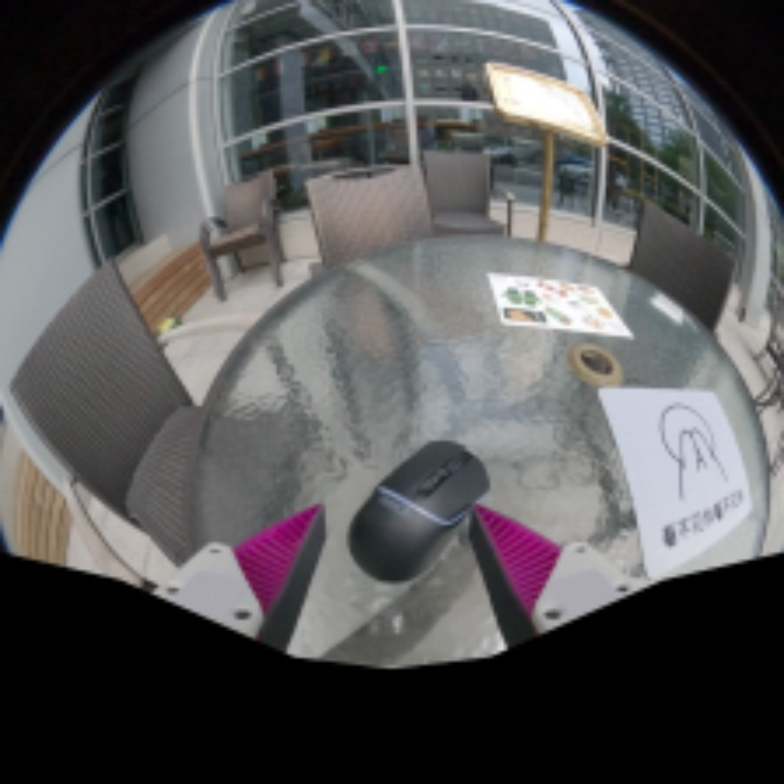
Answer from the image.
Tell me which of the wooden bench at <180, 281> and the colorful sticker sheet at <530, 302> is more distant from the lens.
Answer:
the wooden bench
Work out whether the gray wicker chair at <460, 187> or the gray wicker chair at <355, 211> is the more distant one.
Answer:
the gray wicker chair at <460, 187>
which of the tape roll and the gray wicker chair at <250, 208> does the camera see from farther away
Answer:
the gray wicker chair
